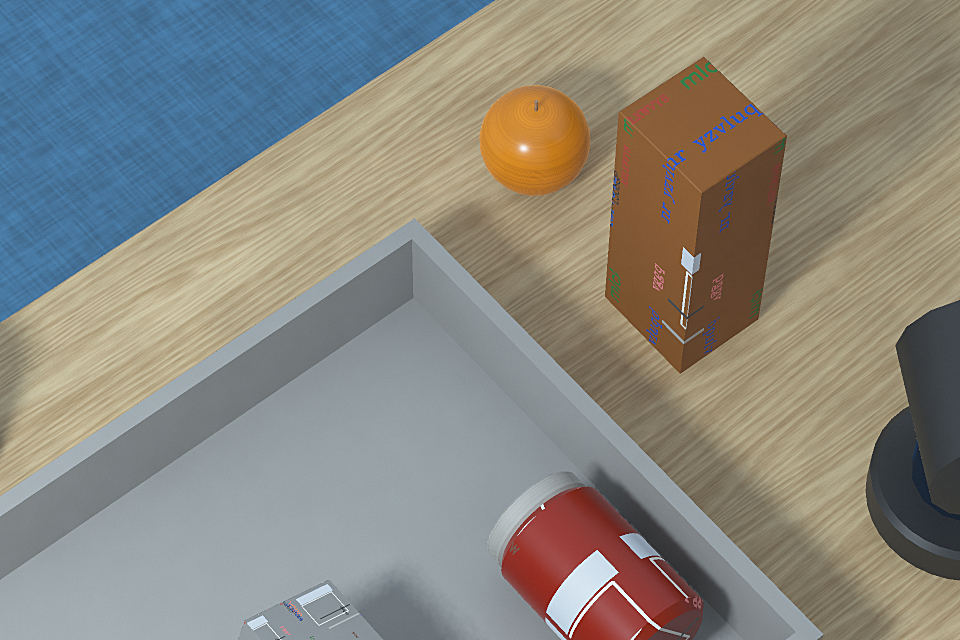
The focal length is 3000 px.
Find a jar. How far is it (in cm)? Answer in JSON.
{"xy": [589, 567], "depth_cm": 185.5}
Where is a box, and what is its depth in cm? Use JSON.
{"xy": [692, 213], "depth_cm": 187.3}
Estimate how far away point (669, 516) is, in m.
1.902
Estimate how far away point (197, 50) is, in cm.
317.5
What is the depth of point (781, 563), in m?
1.951
